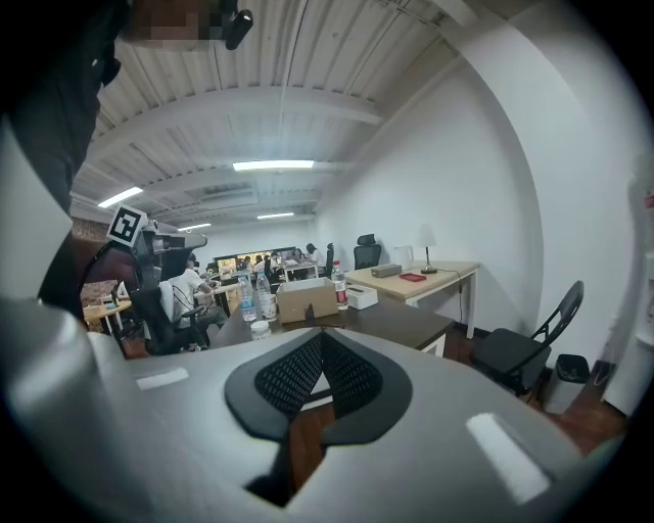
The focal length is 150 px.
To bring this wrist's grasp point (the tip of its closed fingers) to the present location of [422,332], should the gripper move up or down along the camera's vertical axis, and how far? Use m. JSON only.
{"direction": "down", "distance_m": 0.175}

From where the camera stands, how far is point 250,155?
7.766ft

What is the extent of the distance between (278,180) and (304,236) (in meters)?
2.313

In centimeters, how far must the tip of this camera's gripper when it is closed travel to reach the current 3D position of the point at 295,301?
52.6

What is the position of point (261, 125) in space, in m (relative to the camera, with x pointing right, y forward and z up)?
(-0.945, 1.722, 1.882)

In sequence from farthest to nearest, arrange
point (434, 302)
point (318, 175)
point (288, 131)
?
1. point (318, 175)
2. point (288, 131)
3. point (434, 302)

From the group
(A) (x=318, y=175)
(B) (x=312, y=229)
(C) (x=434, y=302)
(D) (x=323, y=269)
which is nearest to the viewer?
(C) (x=434, y=302)

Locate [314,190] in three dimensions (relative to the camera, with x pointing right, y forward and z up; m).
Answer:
(-0.386, 4.574, 2.026)

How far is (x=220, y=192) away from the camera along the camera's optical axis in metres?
3.254

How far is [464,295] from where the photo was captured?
3.772 ft

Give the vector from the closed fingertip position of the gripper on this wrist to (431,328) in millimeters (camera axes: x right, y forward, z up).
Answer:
(327, 282, -170)

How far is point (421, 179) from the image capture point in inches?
56.58

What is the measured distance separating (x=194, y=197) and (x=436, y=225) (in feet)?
16.319

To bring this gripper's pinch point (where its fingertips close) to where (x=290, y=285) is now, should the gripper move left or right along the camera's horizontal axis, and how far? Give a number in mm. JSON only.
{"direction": "left", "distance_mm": 186}

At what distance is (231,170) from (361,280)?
311.0cm

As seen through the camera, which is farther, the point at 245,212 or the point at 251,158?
the point at 245,212

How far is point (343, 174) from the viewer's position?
115.81 inches

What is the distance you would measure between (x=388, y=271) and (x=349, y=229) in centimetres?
213.5

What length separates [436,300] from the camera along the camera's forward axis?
4.775 feet

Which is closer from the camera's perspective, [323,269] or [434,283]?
[434,283]

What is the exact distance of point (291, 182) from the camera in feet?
12.487

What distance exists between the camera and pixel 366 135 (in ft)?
6.414

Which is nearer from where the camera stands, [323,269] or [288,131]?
[288,131]

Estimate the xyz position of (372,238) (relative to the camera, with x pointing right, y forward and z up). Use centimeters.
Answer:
(71.0, 231.4, 26.1)

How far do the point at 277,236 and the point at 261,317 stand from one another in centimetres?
481.3

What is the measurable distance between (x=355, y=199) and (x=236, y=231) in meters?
4.097

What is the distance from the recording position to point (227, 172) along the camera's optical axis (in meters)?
2.472
